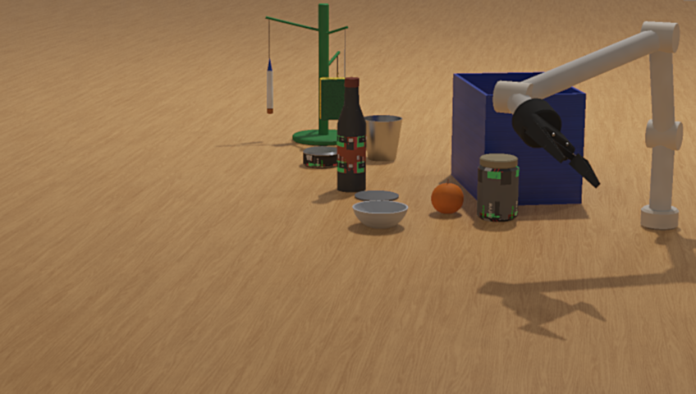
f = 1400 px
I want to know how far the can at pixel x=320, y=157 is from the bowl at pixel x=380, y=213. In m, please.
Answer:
0.5 m
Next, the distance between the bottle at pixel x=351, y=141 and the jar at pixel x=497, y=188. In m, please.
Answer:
0.4 m
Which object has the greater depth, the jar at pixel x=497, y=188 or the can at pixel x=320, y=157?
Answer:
The can
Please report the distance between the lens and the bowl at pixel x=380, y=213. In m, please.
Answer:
2.6 m
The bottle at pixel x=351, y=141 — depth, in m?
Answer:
2.8 m
